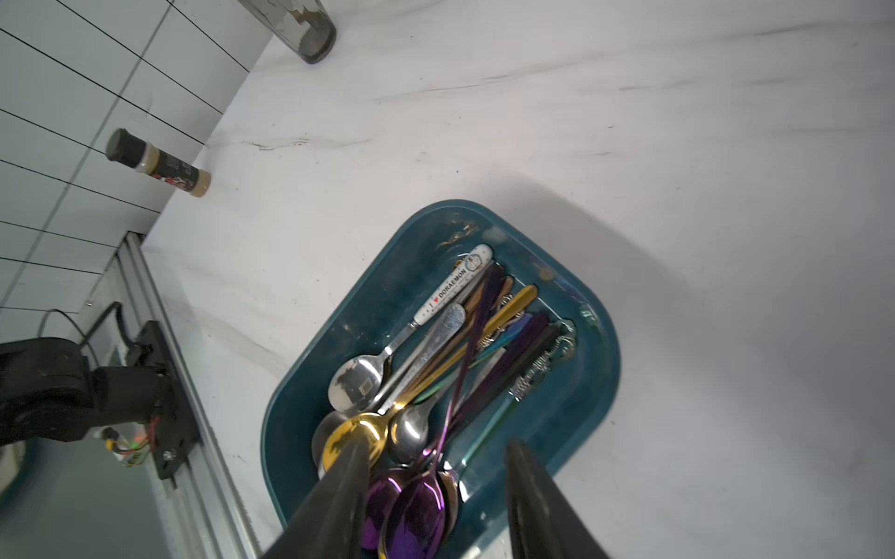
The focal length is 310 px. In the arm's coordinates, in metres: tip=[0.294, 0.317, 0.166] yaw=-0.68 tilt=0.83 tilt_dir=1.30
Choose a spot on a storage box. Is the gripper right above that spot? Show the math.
Storage box: at (595, 402)
Where the gripper would land: (517, 412)
Error right in the image ≈ 0.049 m
Error up in the image ≈ 0.011 m
Image right, in the arm's axes = (cos(yaw), sin(yaw)) = (cos(-0.68), sin(-0.68)) = (0.778, -0.629)
Image up, in the arm's axes = (-sin(yaw), cos(yaw)) = (0.629, 0.778)
Move = error right · image right + error up · image up = 0.049 · (0.778, -0.629) + 0.011 · (0.629, 0.778) = (0.045, -0.022) m
New position = tip + move = (0.294, 0.317) + (0.045, -0.022) = (0.339, 0.295) m
Distance to move = √(0.045² + (-0.022)²) = 0.050 m
Lined up (within 0.02 m)? 0.050 ≥ 0.02, so no
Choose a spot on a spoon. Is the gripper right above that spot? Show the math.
Spoon: at (421, 503)
Where the gripper would land: (517, 412)
Error right in the image ≈ -0.066 m
Error up in the image ≈ -0.056 m
Image right, in the arm's axes = (cos(yaw), sin(yaw)) = (cos(-0.68), sin(-0.68)) = (0.778, -0.629)
Image up, in the arm's axes = (-sin(yaw), cos(yaw)) = (0.629, 0.778)
Move = error right · image right + error up · image up = -0.066 · (0.778, -0.629) + (-0.056) · (0.629, 0.778) = (-0.087, -0.002) m
New position = tip + move = (0.294, 0.317) + (-0.087, -0.002) = (0.207, 0.315) m
Distance to move = √((-0.087)² + (-0.002)²) = 0.087 m
Lined up (within 0.02 m)? 0.087 ≥ 0.02, so no
